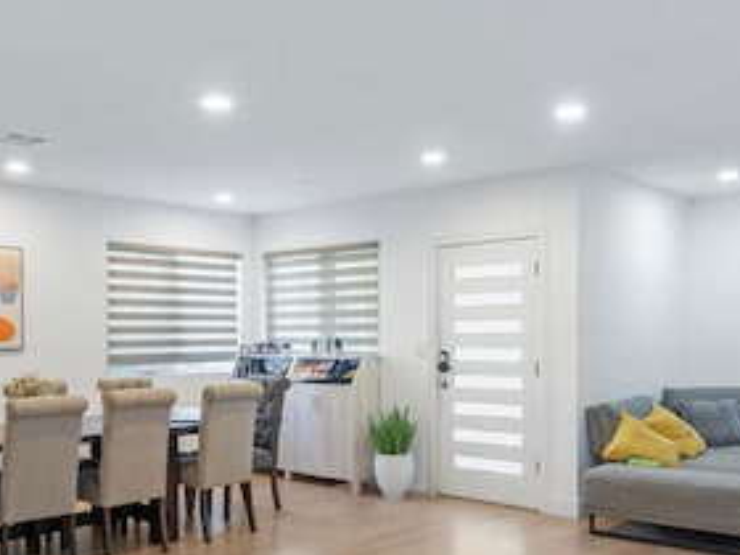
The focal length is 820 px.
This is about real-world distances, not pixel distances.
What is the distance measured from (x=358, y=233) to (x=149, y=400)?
300 cm

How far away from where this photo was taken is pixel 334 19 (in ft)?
10.6

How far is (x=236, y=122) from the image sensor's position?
4.69m

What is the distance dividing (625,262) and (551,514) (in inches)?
76.9

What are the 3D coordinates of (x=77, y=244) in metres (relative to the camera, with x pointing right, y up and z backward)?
(-2.35, 0.25, -6.63)

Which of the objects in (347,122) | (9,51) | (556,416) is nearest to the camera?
(9,51)

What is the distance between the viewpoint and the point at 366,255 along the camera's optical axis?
23.5 ft

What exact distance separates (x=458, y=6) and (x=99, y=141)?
9.20ft

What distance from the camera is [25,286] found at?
6257mm

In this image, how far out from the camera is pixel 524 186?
6103mm

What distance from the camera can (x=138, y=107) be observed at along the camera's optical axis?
14.3 ft

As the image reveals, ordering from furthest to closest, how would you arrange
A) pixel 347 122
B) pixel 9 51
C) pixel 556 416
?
pixel 556 416
pixel 347 122
pixel 9 51

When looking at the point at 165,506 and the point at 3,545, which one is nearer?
the point at 3,545

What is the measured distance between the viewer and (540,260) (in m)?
5.93

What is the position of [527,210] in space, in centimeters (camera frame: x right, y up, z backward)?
(114, 48, -606)

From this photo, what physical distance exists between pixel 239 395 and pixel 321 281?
8.25 ft

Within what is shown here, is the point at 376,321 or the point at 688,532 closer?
the point at 688,532

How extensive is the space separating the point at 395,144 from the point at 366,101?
0.92 metres

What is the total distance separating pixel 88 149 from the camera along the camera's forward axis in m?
5.27

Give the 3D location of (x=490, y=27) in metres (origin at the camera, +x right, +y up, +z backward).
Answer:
(0.47, 0.96, -3.30)

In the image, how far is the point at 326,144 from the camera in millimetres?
5200

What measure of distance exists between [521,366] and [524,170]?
1415 mm

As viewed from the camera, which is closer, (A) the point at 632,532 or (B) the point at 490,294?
(A) the point at 632,532
